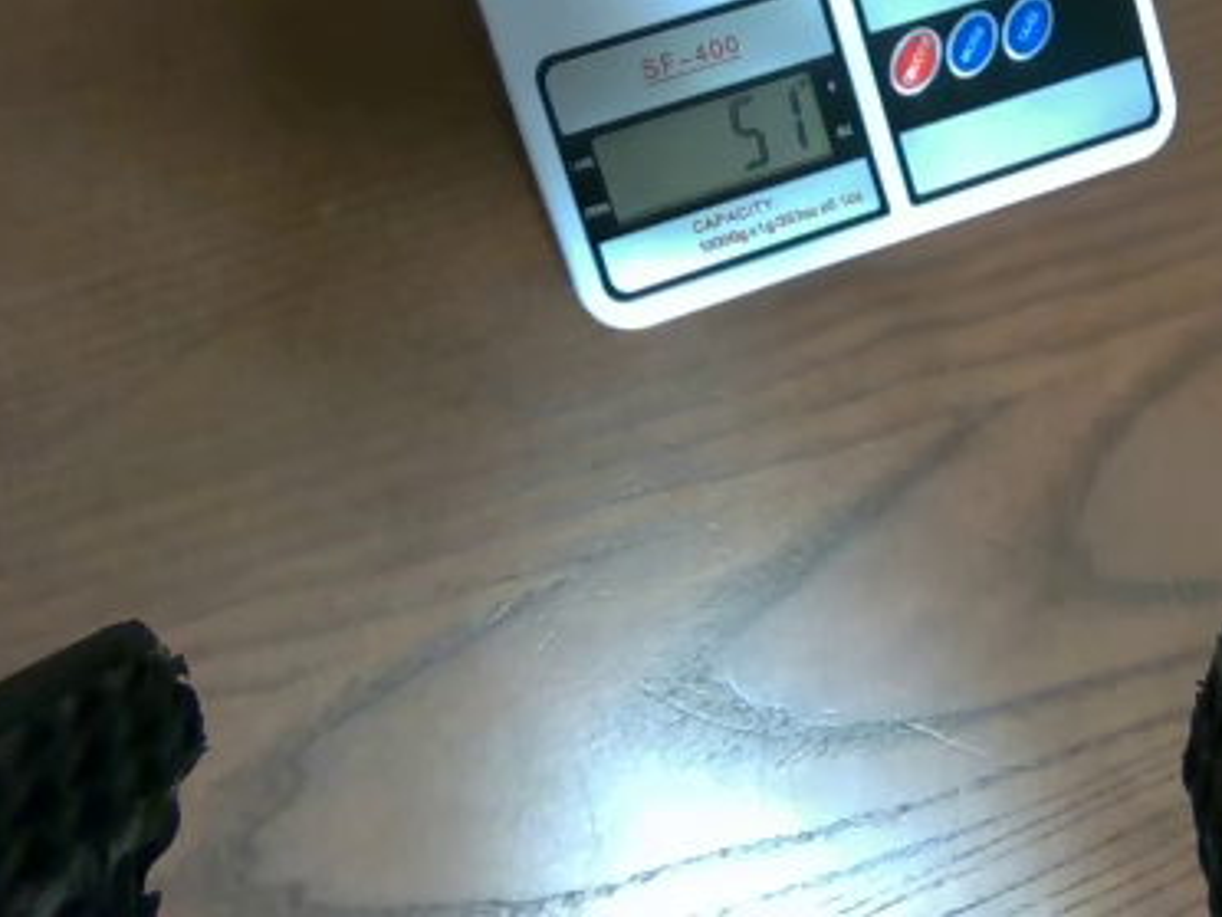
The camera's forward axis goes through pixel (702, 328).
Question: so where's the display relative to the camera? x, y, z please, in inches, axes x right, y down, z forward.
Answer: (0.4, -1.6, 9.4)

